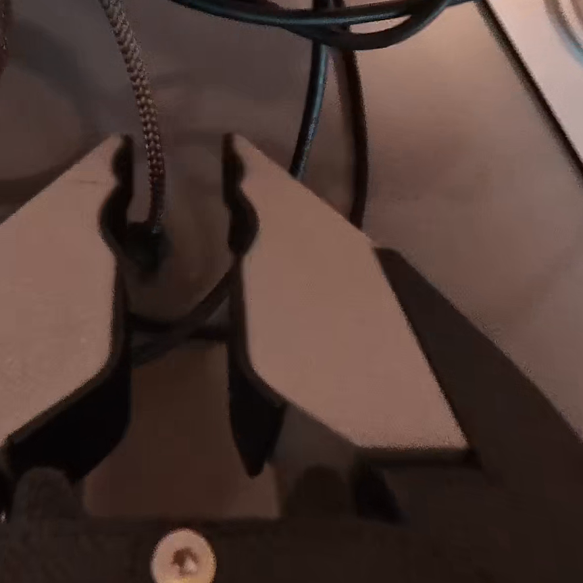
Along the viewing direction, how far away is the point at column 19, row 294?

79 millimeters.

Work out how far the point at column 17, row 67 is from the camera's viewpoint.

155 millimeters.

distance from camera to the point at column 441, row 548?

61 millimeters.

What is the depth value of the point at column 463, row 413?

78 millimeters.

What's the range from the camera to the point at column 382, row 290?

92 millimeters.

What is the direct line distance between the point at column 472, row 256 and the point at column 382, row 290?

169 millimeters.

